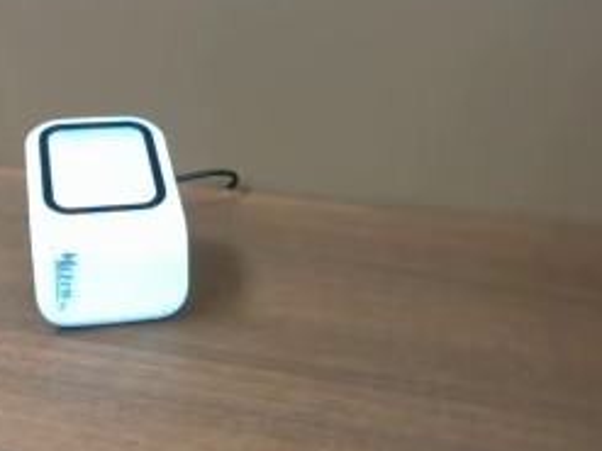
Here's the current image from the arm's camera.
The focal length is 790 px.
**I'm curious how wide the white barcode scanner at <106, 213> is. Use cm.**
9.0 cm.

